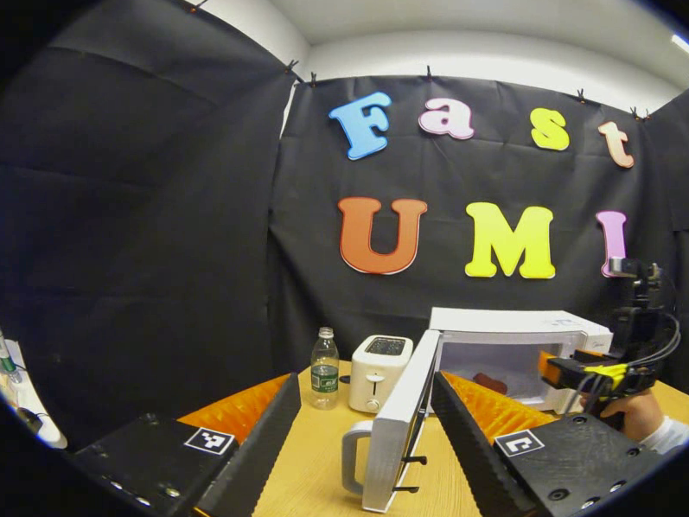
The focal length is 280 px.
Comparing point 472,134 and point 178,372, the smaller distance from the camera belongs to point 178,372.
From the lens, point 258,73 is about 83 cm away.
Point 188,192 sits 71 cm from the camera.
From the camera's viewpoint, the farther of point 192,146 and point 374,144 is point 374,144.
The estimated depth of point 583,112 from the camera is 73 cm.
